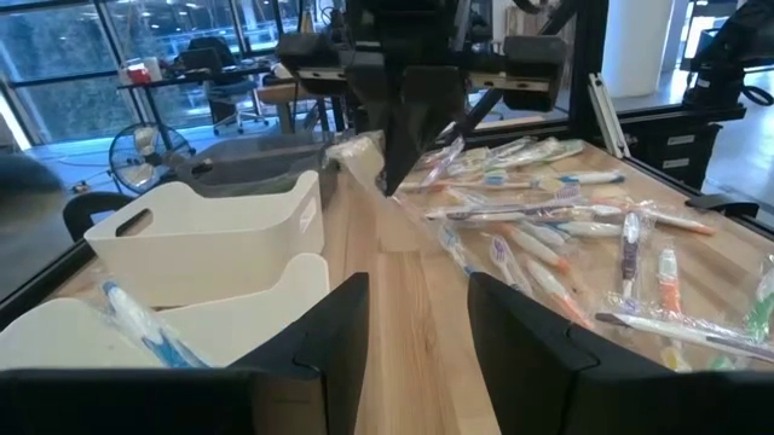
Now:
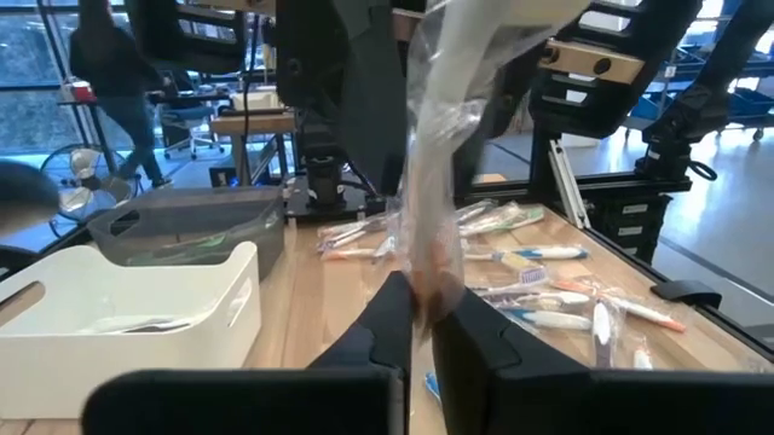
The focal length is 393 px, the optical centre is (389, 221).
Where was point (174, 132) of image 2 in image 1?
[221, 108]
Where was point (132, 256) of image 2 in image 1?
[213, 192]
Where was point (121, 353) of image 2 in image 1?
[222, 247]
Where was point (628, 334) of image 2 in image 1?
[657, 237]
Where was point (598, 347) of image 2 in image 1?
[625, 245]
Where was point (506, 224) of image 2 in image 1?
[544, 156]
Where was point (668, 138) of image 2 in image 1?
[720, 63]
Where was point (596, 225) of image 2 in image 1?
[638, 155]
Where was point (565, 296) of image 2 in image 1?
[597, 208]
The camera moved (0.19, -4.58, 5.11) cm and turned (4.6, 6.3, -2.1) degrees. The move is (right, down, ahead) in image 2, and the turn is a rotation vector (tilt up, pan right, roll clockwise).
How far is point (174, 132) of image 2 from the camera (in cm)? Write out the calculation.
Same point in image 1: (221, 108)
Lens distortion: small
Corrected for the turn = (221, 108) rotated by (-4.6, -6.3, 2.1) degrees = (175, 129)
Parallax in y = 129 - 132 = -3 px, too small to triangulate
Depth by eye ≈ 365.2 cm
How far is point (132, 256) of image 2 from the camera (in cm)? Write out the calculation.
Same point in image 1: (213, 192)
Lens distortion: small
Corrected for the turn = (213, 192) rotated by (-4.6, -6.3, 2.1) degrees = (160, 215)
Parallax in y = 215 - 256 = -41 px
Pixels from centre = 215 - 221 = -6 px
Depth = (focal length × move down - pixels from centre × move ahead) / parallax = (393 × (-4.58) - (-6) × 5.11) / (-41) = (-1799.94 - (-30.66)) / (-41) = -1769.28 / (-41) = 43.2 cm
